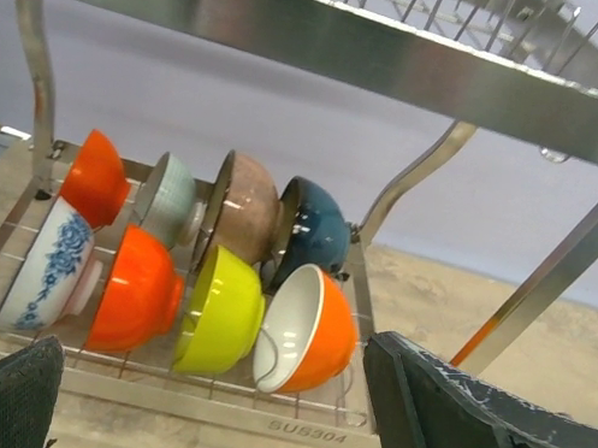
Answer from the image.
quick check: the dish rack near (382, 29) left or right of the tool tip Right
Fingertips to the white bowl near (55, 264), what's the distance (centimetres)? 26.9 centimetres
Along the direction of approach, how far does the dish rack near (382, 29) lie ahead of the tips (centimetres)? 12.9 centimetres
